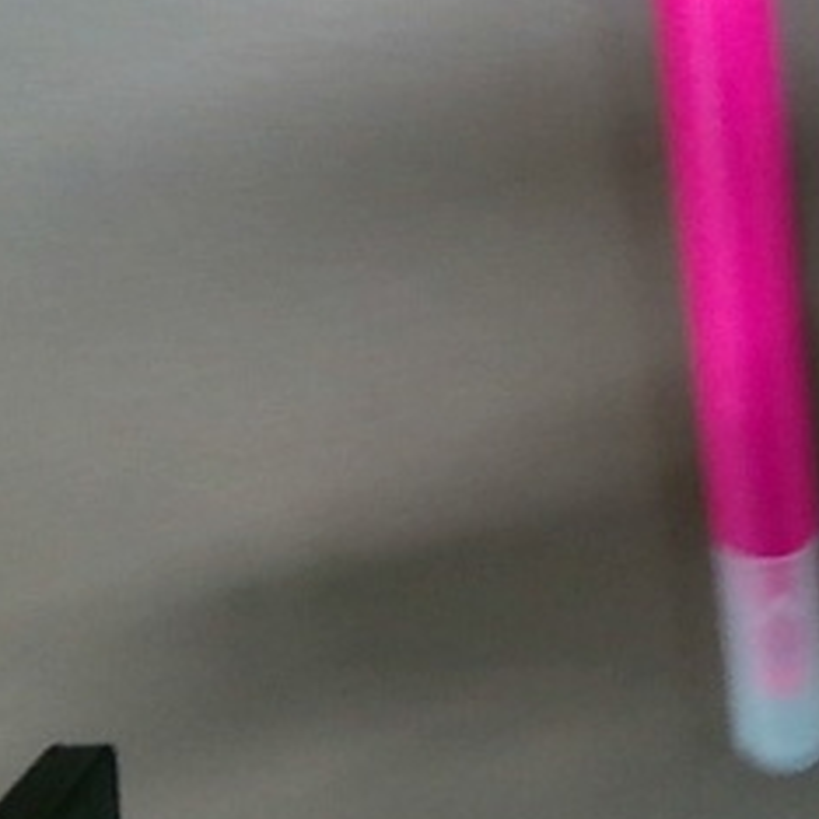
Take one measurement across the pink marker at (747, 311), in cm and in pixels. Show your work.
Physical span ≈ 1.5 cm
Endpoints: (687, 317), (798, 307)
Apparent span = √((798 - 687)² + (317 - 307)²) = 111 px
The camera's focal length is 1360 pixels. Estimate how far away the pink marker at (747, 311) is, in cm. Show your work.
Depth = focal length · physical span / apparent span = 1360 · 1.5 / 111 = 18.4 cm
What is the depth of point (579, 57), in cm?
18.5
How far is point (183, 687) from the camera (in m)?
0.206
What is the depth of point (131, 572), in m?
0.201
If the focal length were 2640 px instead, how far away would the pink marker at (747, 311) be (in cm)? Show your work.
Depth = focal length · physical span / apparent span = 2640 · 1.5 / 111 = 35.7 cm
